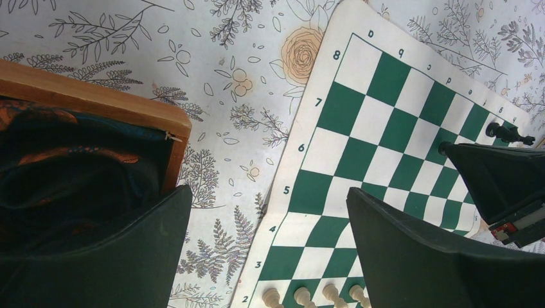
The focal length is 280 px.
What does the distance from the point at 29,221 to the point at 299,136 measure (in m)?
0.165

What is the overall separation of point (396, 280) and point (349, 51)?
17.0 centimetres

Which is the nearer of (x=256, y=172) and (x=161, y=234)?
(x=161, y=234)

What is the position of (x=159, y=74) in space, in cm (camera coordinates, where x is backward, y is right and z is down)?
(-16.4, -6.8, -4.9)

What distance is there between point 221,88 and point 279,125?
0.170ft

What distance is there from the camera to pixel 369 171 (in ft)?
0.857

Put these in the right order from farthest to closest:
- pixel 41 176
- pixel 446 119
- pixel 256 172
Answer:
pixel 446 119, pixel 256 172, pixel 41 176

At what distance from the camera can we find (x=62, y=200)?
121 millimetres

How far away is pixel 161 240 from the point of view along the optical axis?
109 mm

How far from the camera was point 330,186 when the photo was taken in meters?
0.246

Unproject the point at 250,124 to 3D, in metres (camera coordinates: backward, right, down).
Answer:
(-0.198, -0.016, -0.023)

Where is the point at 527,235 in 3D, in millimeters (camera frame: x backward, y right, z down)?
(-200, 186, 58)

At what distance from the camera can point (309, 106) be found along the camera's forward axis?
0.211 meters

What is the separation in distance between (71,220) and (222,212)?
0.103m

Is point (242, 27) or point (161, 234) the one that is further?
point (242, 27)

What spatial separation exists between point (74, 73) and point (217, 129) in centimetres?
8.5

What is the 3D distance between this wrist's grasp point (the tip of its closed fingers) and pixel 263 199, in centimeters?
7.6

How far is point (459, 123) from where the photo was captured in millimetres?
295

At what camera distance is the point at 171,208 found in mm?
119

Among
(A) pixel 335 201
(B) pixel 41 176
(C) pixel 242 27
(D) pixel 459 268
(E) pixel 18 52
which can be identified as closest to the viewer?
(D) pixel 459 268

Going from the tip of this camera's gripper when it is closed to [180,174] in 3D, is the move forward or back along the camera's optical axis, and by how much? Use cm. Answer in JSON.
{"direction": "forward", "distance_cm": 3.9}

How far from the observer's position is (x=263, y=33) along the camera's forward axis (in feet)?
0.592

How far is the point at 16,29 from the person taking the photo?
0.433ft

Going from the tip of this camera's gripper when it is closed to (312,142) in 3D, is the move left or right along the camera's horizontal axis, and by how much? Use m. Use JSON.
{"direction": "right", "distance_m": 0.033}

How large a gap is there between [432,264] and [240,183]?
0.508 feet

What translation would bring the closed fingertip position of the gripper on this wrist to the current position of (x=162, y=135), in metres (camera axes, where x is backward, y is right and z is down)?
(0.020, -0.050, -0.029)

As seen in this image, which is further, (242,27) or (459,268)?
(242,27)
